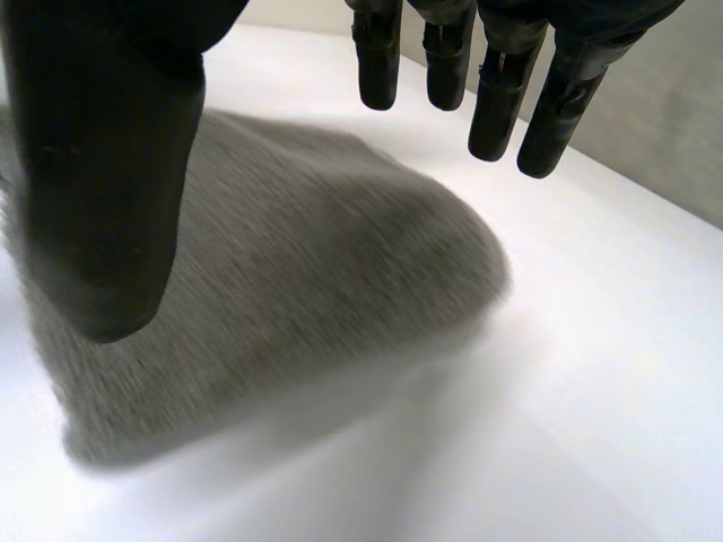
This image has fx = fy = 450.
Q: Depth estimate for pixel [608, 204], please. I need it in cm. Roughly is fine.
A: Roughly 54 cm from the viewpoint.
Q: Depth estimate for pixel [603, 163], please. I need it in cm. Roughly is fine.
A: The depth is 67 cm.
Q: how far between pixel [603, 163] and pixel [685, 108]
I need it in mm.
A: I'd say 118 mm.
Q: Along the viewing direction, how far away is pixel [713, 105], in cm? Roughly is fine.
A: Pixel [713, 105] sits about 56 cm away.
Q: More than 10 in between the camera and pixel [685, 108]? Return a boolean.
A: true
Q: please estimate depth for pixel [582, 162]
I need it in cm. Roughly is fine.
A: That's 65 cm.
